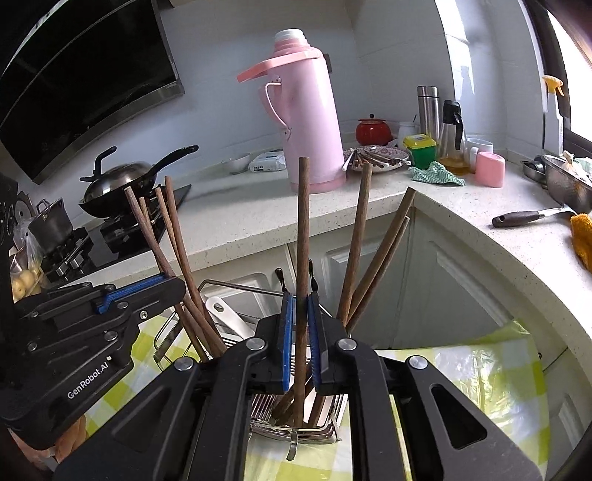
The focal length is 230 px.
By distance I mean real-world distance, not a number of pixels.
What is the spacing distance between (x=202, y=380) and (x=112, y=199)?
0.64 metres

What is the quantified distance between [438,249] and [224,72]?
93.0 centimetres

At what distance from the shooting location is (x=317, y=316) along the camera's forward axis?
0.327ft

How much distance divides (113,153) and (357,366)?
1.12 meters

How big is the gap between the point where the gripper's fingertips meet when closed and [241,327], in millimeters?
74

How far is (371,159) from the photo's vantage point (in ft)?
1.60

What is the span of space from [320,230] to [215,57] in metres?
0.81

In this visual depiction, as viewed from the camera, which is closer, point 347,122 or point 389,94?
point 389,94

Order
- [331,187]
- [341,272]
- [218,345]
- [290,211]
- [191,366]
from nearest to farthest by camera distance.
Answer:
[191,366] < [218,345] < [290,211] < [331,187] < [341,272]

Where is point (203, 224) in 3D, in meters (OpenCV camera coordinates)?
(-0.206, -0.044, 0.470)

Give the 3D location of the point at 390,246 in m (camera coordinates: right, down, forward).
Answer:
(0.053, 0.001, 0.122)

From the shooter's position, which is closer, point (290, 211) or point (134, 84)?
point (290, 211)

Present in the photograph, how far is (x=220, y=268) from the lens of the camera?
436mm

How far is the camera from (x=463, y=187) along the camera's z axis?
0.40 meters

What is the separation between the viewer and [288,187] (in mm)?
547

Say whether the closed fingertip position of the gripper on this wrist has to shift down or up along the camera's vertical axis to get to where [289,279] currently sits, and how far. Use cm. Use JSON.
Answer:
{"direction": "down", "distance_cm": 4.0}

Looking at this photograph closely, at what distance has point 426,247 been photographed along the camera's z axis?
466 millimetres

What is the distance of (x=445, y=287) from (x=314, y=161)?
0.40m

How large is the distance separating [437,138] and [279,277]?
53.3cm

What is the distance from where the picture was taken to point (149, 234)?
0.13m

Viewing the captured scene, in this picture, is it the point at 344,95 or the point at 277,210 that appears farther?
the point at 344,95

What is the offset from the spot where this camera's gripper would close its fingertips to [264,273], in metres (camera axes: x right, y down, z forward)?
(-0.070, 0.026, 0.347)

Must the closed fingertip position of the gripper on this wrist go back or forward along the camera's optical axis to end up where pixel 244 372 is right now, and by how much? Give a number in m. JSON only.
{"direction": "back", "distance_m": 0.065}

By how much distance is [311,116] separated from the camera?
39.3 cm

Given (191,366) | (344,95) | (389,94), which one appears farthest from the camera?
(344,95)

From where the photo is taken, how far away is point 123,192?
0.47 m

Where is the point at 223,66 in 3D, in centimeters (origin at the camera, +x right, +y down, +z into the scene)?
(-28.7, -69.1, 65.3)
